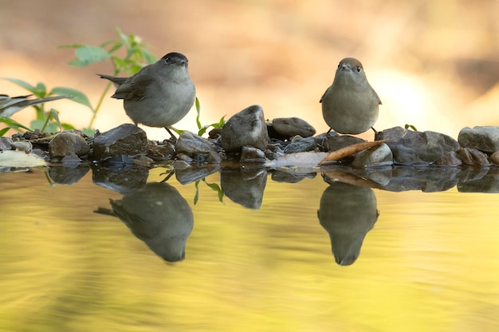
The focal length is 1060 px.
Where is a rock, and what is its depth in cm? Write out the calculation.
Pixel: (417, 145)
Opposite edges: (379, 139), (459, 148)
Apparent size = sqrt((459 - 379)^2 + (148 - 139)^2) = 81 px
Real size ≈ 8.6 cm
Distance = focal length * real size / apparent size = 1060 * 8.6 / 81 = 112.5 cm
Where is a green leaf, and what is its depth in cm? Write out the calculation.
Pixel: (75, 95)
Opposite edges: (53, 88), (92, 108)
Apparent size = sqrt((92 - 53)^2 + (108 - 88)^2) = 44 px
Real size ≈ 5.5 cm
Distance = focal length * real size / apparent size = 1060 * 5.5 / 44 = 132.5 cm
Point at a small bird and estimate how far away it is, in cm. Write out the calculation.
Pixel: (157, 92)
Opposite edges: (112, 97), (192, 82)
Apparent size = sqrt((192 - 112)^2 + (97 - 82)^2) = 81 px
Real size ≈ 8.6 cm
Distance = focal length * real size / apparent size = 1060 * 8.6 / 81 = 112.5 cm
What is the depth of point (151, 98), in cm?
111.8
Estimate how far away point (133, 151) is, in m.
1.12
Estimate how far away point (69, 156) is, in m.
1.13
